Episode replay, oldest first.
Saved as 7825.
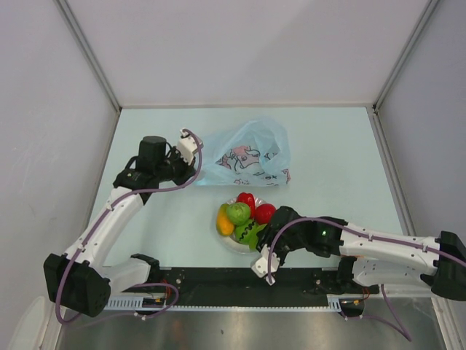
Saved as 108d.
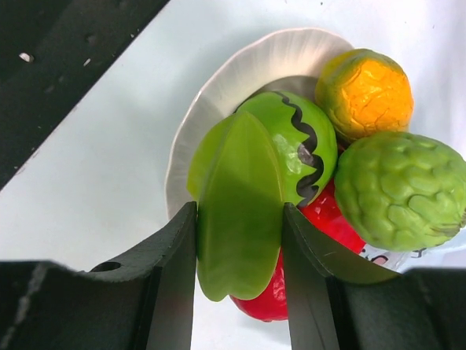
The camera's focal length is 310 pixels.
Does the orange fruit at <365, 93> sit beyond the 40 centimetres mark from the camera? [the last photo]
no
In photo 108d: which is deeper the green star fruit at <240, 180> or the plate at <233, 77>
the plate
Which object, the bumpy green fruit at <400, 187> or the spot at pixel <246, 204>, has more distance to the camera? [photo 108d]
the bumpy green fruit at <400, 187>
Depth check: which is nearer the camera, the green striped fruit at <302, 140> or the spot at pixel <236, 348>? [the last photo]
the green striped fruit at <302, 140>
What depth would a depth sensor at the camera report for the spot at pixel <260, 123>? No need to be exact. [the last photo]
13 centimetres
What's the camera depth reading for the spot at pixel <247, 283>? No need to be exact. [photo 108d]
15 centimetres
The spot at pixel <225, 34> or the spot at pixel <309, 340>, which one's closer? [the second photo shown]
the spot at pixel <309, 340>
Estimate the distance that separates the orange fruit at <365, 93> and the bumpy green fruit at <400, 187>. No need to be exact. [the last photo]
6 centimetres
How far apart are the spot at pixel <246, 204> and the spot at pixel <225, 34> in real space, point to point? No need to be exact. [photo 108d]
14 centimetres
